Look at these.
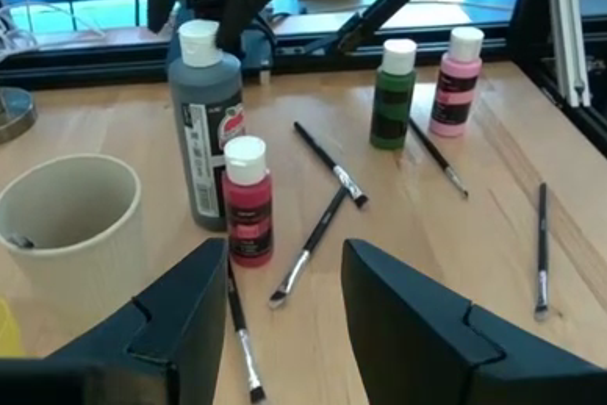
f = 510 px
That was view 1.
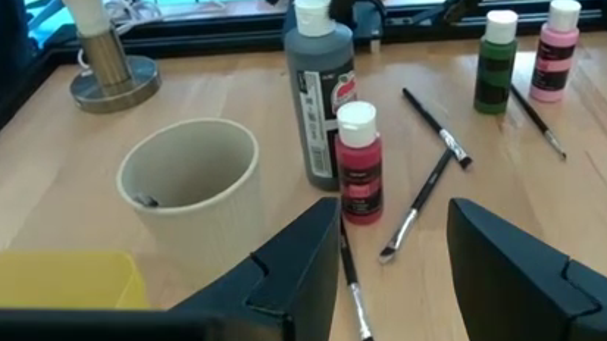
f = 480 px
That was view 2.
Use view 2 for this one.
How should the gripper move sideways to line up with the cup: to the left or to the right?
Left.
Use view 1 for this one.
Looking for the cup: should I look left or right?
Left.
